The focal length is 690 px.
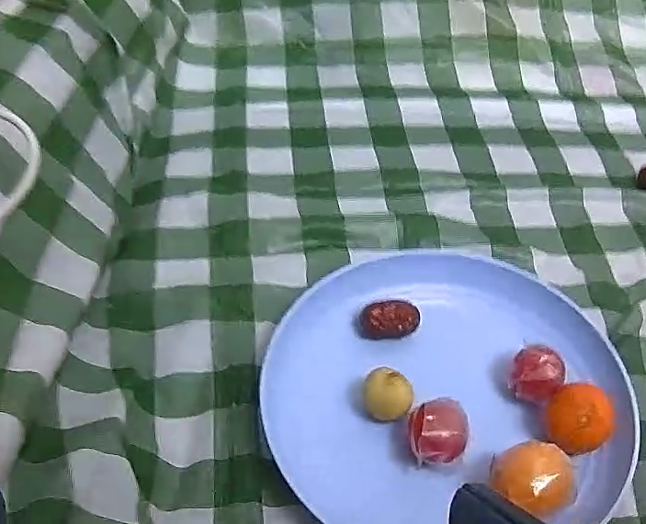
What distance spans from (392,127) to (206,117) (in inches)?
5.75

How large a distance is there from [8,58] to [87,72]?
0.213 feet

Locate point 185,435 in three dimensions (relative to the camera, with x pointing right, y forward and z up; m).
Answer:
(-0.068, 0.327, -0.086)

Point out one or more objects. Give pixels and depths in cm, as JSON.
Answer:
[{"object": "small yellow-green fruit", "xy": [387, 392], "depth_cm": 33.1}, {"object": "wrapped orange fruit", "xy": [531, 479], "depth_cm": 28.7}, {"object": "bare orange mandarin", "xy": [580, 418], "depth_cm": 31.7}, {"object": "light blue plate", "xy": [327, 445], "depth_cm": 32.1}, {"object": "dark red date", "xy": [389, 318], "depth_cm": 36.9}]

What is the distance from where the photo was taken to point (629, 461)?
303 mm

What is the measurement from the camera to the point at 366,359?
1.196ft

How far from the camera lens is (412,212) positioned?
0.457 meters

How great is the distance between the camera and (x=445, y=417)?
1.031 feet

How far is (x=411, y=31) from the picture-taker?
22.94 inches

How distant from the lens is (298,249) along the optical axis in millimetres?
422

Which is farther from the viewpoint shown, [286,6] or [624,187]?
[286,6]

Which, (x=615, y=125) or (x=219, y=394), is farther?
(x=615, y=125)

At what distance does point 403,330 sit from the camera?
36.9 centimetres

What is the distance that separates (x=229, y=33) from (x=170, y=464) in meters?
0.405

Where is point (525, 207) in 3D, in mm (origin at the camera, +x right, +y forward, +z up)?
(143, 467, 39)

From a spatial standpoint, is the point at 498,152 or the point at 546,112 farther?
the point at 546,112

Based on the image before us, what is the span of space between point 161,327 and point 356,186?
17.3 centimetres

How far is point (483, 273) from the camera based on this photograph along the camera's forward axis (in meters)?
0.396
